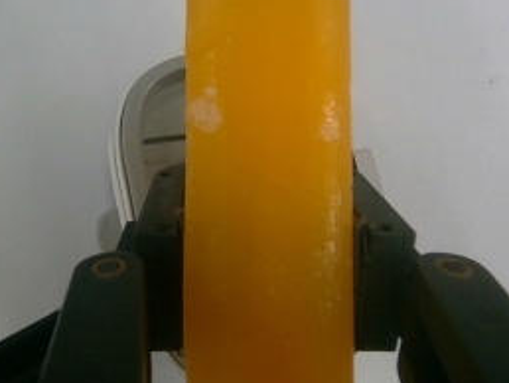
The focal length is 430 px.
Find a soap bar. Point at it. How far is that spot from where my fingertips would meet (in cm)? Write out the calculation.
Where the fingertips would meet: pixel (251, 206), depth ~ 11.2 cm
Soap bar: pixel (269, 160), depth ~ 7.4 cm
Ahead = object depth - fingertip depth = 7.4 - 11.2 = -3.8 cm
Right of the fingertips ~ 0.0 cm
Down from the fingertips ~ -1.1 cm
Straight-line distance = sqrt(ahead**2 + right**2 + down**2) = sqrt((-3.8)**2 + 0.0**2 + (-1.1)**2) = 4.0 cm
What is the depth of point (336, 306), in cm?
7.3
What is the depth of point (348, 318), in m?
0.074
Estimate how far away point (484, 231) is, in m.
0.209
